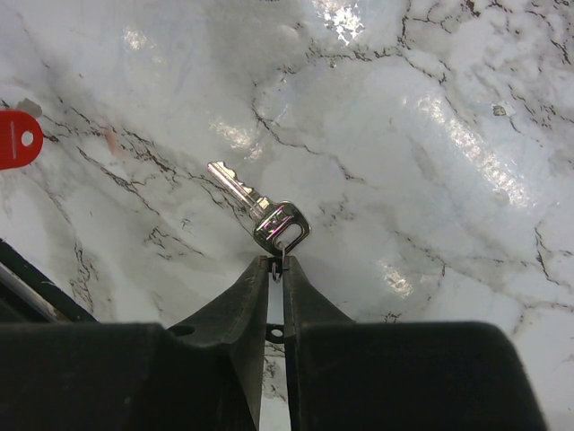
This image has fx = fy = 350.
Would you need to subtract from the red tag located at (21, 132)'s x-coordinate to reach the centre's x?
no
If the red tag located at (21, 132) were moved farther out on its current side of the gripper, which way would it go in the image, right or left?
left
